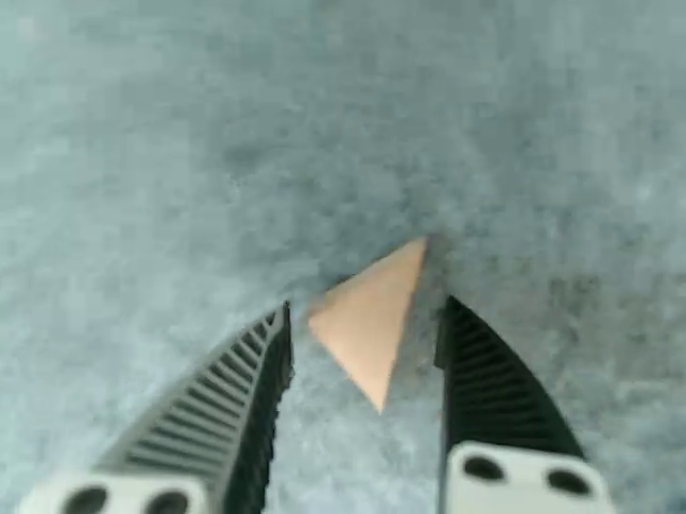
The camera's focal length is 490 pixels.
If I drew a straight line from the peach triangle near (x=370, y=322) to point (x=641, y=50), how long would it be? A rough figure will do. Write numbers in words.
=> nine centimetres
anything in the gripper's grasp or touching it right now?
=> No, nothing is held
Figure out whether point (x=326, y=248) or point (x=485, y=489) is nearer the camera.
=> point (x=485, y=489)
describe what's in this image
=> A peach-orange triangular piece lies on a mottled grey surface between the open black ribbed fingers of a gripper.
